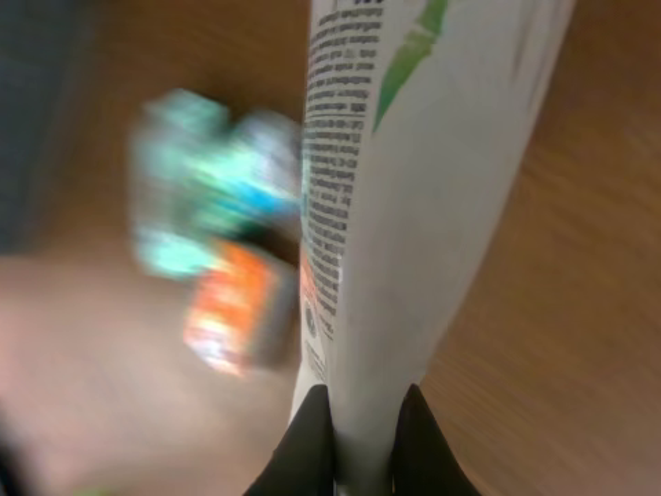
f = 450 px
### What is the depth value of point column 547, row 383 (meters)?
Estimated at 0.186 m.

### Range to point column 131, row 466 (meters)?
The depth is 0.355 m.

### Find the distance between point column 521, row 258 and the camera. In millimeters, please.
The depth is 194 mm.

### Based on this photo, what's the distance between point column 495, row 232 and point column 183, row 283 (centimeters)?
It's about 22.2 cm.

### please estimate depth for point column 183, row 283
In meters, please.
The depth is 0.327 m.

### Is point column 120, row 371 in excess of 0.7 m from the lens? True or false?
false

